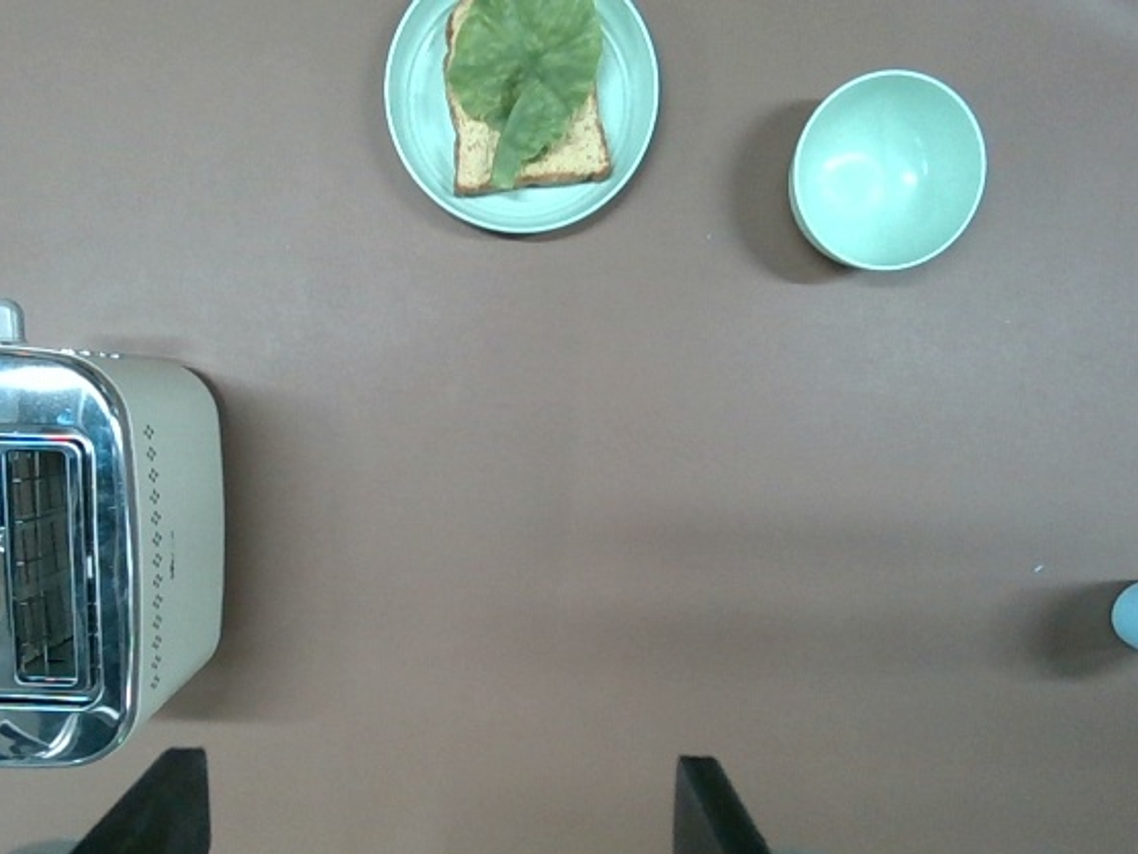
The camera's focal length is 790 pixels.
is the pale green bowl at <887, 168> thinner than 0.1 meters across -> No
